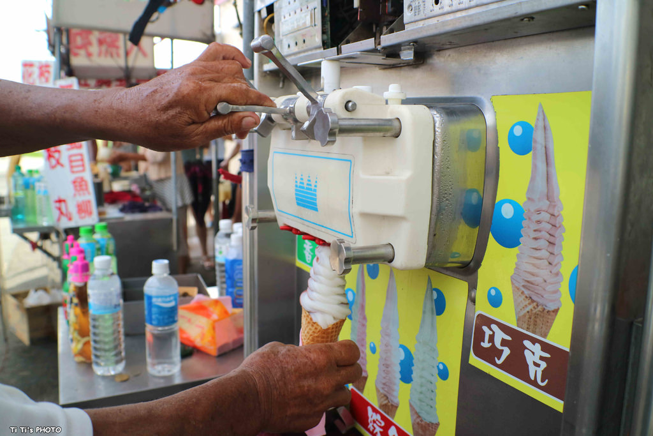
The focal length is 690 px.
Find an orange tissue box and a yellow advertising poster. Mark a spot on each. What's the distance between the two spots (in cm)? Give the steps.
Orange tissue box: pixel (210, 326), depth: about 150.4 cm
Yellow advertising poster: pixel (532, 244), depth: about 78.9 cm
Difference across the image: about 52.7 cm
Depth difference = 150.4 - 78.9 = 71.5 cm
Total distance = sqrt(difference across the image^2 + depth difference^2) = sqrt(52.7^2 + 71.5^2) = 88.8 cm
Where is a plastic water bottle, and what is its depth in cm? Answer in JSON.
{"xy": [106, 318], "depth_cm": 146.3}
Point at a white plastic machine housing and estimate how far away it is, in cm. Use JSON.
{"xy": [358, 179], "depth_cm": 81.0}
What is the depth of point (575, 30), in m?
0.727
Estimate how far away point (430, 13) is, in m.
0.784
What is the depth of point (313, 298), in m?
0.912
